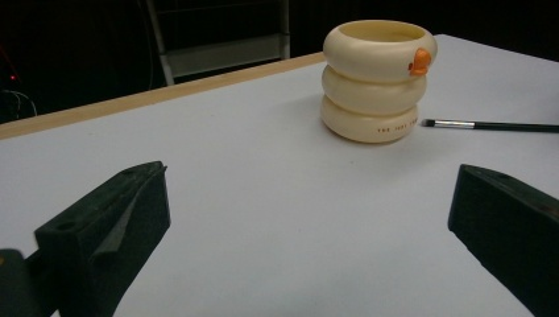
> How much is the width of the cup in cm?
9.7 cm
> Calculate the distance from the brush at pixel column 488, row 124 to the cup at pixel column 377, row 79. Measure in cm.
15.7 cm
